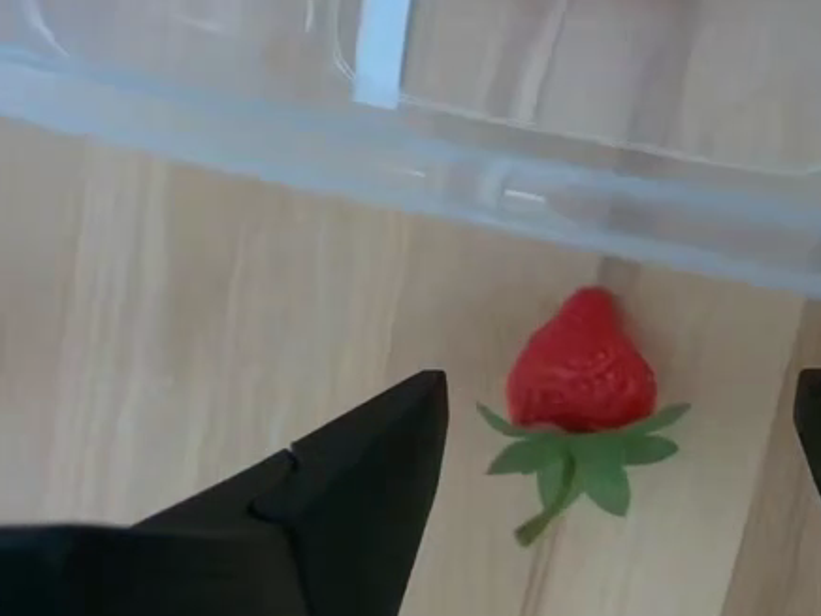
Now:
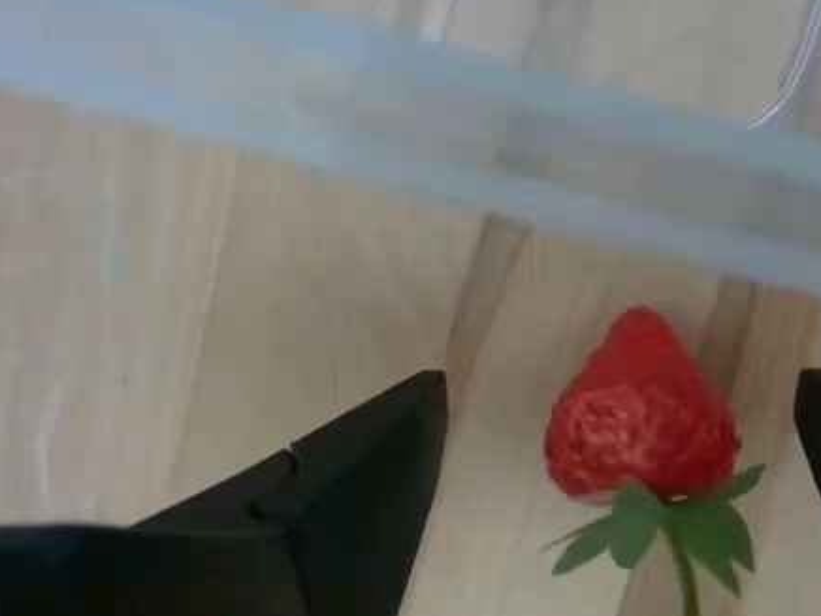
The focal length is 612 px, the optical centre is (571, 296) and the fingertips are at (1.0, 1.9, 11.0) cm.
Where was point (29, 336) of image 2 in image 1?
[267, 355]
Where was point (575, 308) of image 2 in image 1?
[681, 326]
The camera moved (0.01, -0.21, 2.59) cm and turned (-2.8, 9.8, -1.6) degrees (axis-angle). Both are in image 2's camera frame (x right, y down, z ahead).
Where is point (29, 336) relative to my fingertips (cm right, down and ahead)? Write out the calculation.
In image 1: (267, 355)
Lens distortion: small
Without the rotation = (267, 355) rotated by (2.8, -9.8, 1.6) degrees = (123, 319)
Parallax in x = 123 - 29 = 94 px
Pixels from centre = 123 - 571 = -448 px
Depth = (focal length * move right - pixels from centre * move ahead) / parallax = (612 * 0.01 - (-448) * 2.59) / 94 = (6.12 - (-1160.32)) / 94 = 1166.44 / 94 = 12.4 cm
Right of the camera ~ -11.2 cm
Down from the camera ~ 0.8 cm
From the fingertips = (right, down, depth) - fingertips = (-11.2, 0.8, 12.4) - (1.0, 1.9, 11.0) = (-12.2, -1.1, 1.4) cm
Would the fingertips close on that exact spot? no
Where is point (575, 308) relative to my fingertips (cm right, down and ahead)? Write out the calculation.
In image 1: (681, 326)
Lens distortion: small
Without the rotation = (681, 326) rotated by (2.8, -9.8, 1.6) degrees = (575, 297)
Parallax in y = 297 - 308 = -11 px
Pixels from centre = 297 - 296 = 1 px
Depth = (focal length * move down - pixels from centre * move ahead) / parallax = (612 * (-0.21) - 1 * 2.59) / (-11) = (-128.52 - 2.59) / (-11) = -131.11 / (-11) = 11.9 cm
Right of the camera = (x - centre x) * depth / focal length = (575 - 571) * 11.9 / 612 = 0.1 cm
Down from the camera = (y - centre y) * depth / focal length = (308 - 296) * 11.9 / 612 = 0.2 cm
From the fingertips = (right, down, depth) - fingertips = (0.1, 0.2, 11.9) - (1.0, 1.9, 11.0) = (-0.9, -1.7, 0.9) cm
Would the fingertips close on that exact spot? no
